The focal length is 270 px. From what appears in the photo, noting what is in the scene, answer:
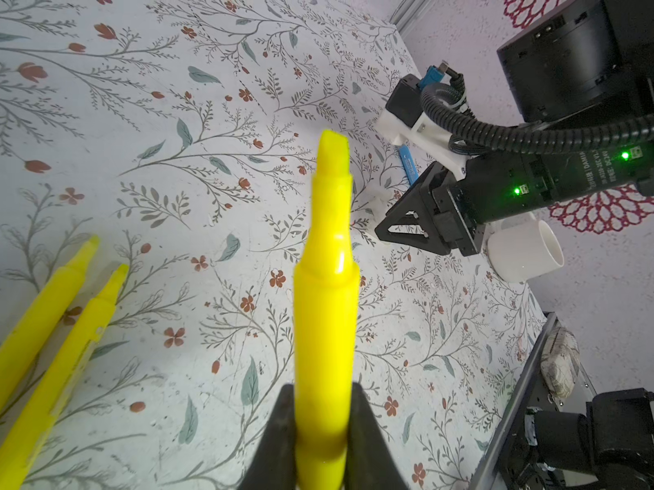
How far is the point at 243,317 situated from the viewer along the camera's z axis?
21.6 cm

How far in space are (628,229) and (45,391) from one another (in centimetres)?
78.5

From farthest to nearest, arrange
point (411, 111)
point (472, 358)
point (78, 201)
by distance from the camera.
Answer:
point (472, 358) → point (411, 111) → point (78, 201)

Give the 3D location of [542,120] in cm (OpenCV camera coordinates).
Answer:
(14.4, -7.9, 18.3)

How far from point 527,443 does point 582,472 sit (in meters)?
0.055

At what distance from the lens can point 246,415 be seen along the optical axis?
0.637 feet

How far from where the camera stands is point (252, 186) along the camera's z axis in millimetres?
260

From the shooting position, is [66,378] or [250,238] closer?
[66,378]

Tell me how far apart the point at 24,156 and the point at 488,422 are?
498 millimetres

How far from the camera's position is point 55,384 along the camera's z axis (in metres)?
0.142

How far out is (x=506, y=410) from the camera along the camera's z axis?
1.224 ft

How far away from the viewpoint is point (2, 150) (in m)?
0.167

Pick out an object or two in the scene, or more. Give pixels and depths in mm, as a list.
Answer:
- table (166, 107): 237 mm

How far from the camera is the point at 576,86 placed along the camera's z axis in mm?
165

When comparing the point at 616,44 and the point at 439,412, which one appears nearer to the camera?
the point at 616,44

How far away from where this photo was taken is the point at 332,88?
1.267ft

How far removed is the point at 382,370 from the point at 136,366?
0.677 ft

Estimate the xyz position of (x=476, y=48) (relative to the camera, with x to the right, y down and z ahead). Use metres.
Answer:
(0.332, -0.409, 0.602)
